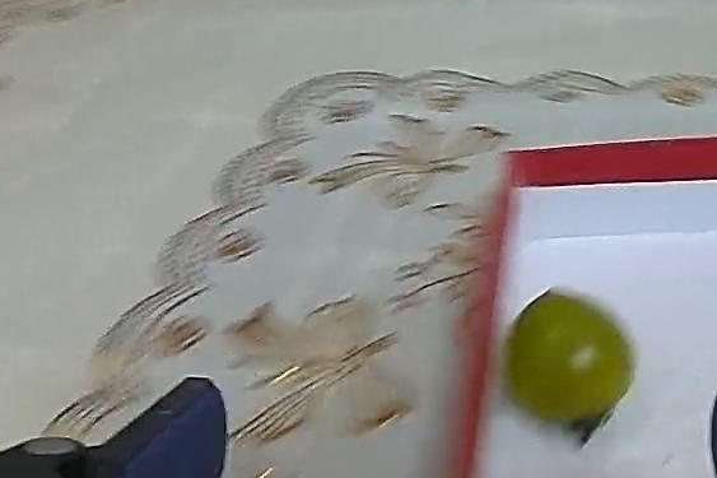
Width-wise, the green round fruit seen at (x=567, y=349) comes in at 1.4 inches.
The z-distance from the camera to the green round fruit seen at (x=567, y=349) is 9.7 inches.
